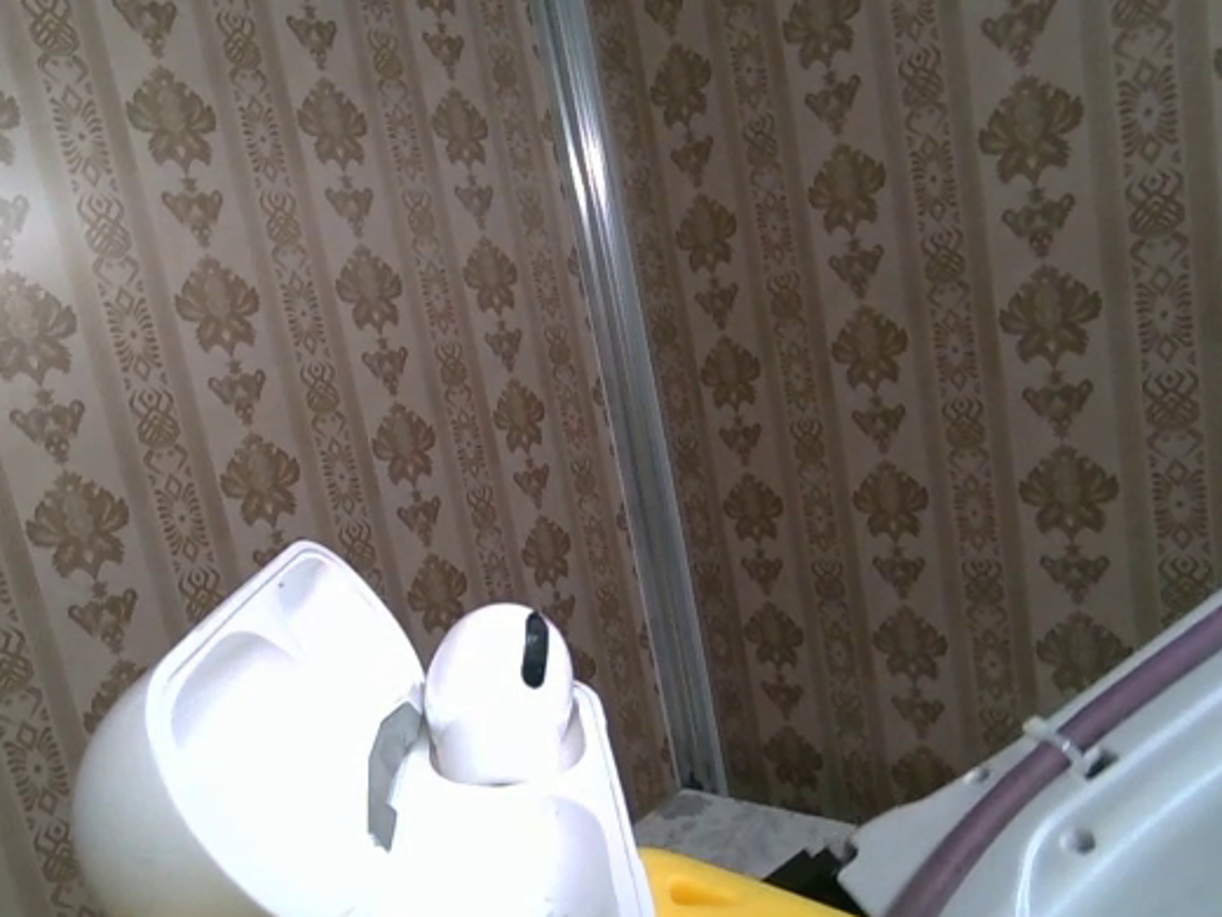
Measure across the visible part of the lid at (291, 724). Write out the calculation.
Real span ~ 2.3 cm
Opposite edges: (217, 611), (383, 864)
Span in the image = sqrt((383 - 217)**2 + (864 - 611)**2) = 303 px
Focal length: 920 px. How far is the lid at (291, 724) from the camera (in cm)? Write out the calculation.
Depth = focal length * real span / span in the image = 920 * 2.3 / 303 = 7.0 cm
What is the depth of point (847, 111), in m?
0.745
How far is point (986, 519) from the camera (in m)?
0.750
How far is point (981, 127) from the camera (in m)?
0.678
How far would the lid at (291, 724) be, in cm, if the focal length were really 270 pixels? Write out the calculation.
Depth = focal length * real span / span in the image = 270 * 2.3 / 303 = 2.0 cm
